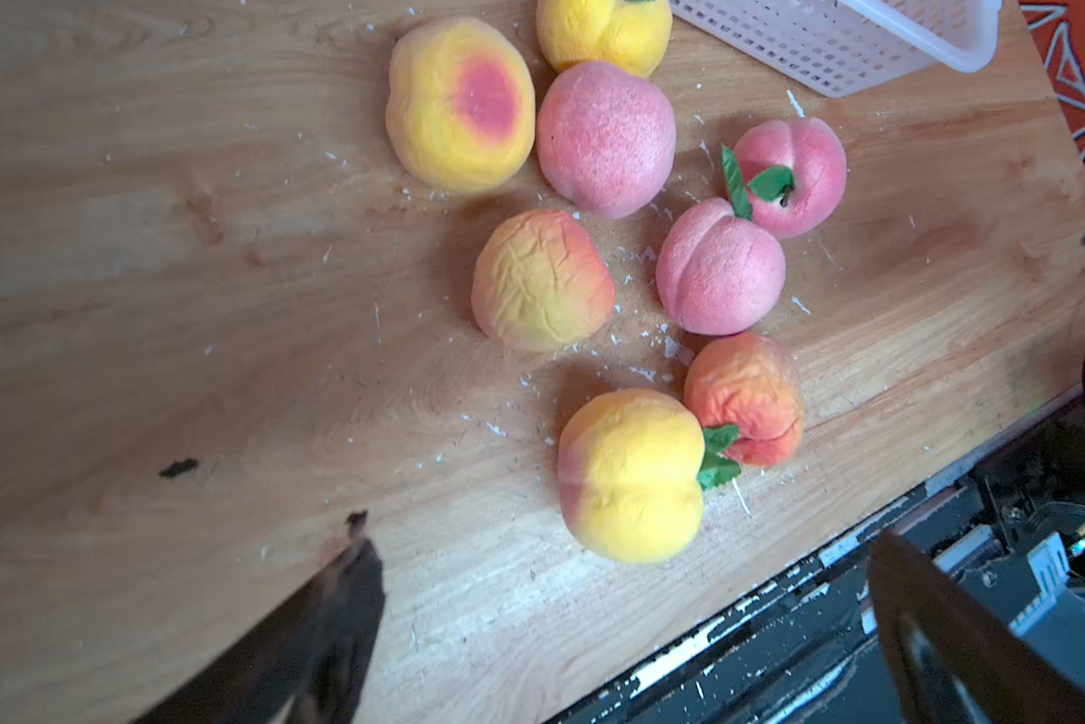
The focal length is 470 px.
**To give the leaf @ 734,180 more sideways clearance from the yellow peach @ 461,88, which way should the leaf be slid in the image, left or right?**
right

**Sweeping the yellow peach @ 461,88 away from the leaf means moving it which way in the image, right or left?**
left

